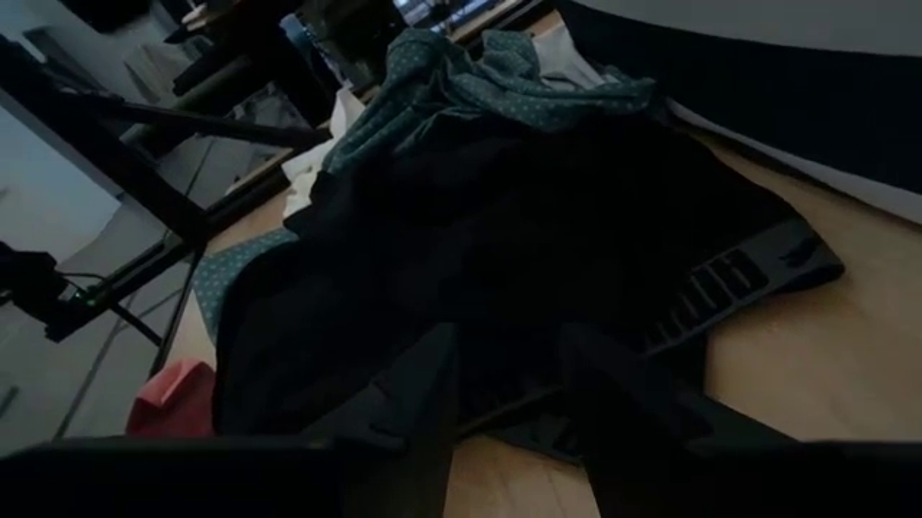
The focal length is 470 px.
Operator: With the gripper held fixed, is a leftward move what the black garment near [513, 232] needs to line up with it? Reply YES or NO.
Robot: YES.
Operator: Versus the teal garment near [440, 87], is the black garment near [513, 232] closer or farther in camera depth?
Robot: closer
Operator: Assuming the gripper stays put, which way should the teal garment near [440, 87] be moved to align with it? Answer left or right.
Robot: right
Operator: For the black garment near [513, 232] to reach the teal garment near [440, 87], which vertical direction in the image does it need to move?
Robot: up
